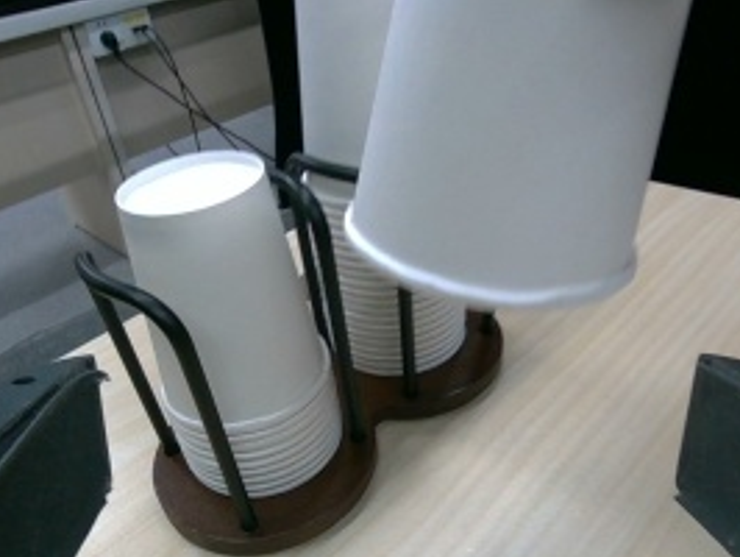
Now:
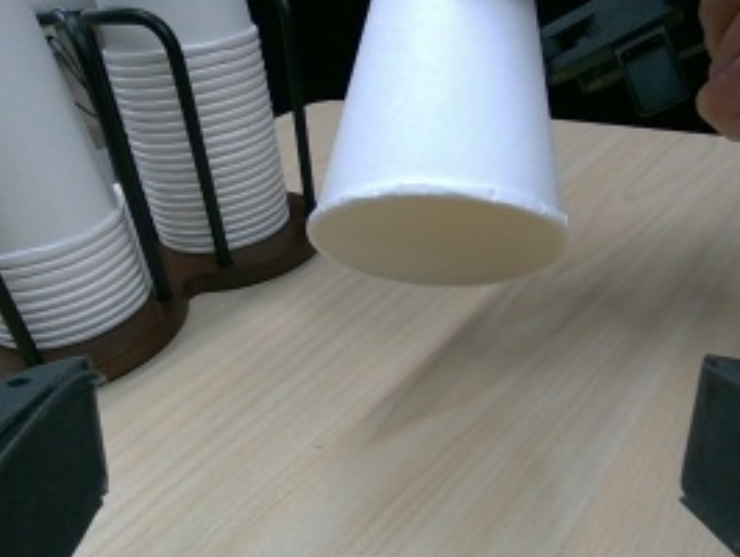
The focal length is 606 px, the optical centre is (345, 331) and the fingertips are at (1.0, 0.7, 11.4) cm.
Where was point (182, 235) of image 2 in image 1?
[374, 360]
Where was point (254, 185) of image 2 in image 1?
[444, 306]
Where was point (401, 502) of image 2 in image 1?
out of view
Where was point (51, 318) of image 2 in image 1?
[264, 474]
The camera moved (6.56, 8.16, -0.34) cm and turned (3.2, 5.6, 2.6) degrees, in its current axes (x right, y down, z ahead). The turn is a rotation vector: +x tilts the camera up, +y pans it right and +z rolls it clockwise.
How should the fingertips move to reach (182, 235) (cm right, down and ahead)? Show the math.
Match in image 1: (374, 360)
Lens distortion: small
Without the rotation = (374, 360) rotated by (-3.2, -5.6, -2.6) degrees = (317, 394)
Shift in y = 394 − 235 = 159 px
Pixels from centre = 394 − 331 = 63 px
Depth = (focal length × move down − pixels from centre × move ahead) / shift = (606 × 8.16 − 63 × (-0.34)) / 159 = (4944.96 − (-21.42)) / 159 = 4966.38 / 159 = 31.2 cm
Right of the camera = (x − centre x) × depth / focal length = (182 − 345) × 31.2 / 606 = -8.4 cm
Down from the camera = (y − centre y) × depth / focal length = (235 − 331) × 31.2 / 606 = -4.9 cm
From the fingertips = (right, down, depth) − fingertips = (-8.4, -4.9, 31.2) − (1.0, 0.7, 11.4) = (-9.4, -5.6, 19.8) cm
Between the fingers? no
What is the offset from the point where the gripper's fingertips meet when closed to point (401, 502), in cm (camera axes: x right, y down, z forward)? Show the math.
Match in image 1: out of view, so can't triangulate
Depth ≈ 18.6 cm
Right of the camera = (x − centre x) × depth / focal length = (401 − 345) × 18.6 / 606 = 1.7 cm
Down from the camera = (y − centre y) × depth / focal length = (502 − 331) × 18.6 / 606 = 5.2 cm
From the fingertips = (right, down, depth) − fingertips = (1.7, 5.2, 18.6) − (1.0, 0.7, 11.4) = (0.7, 4.5, 7.2) cm
Between the fingers? no
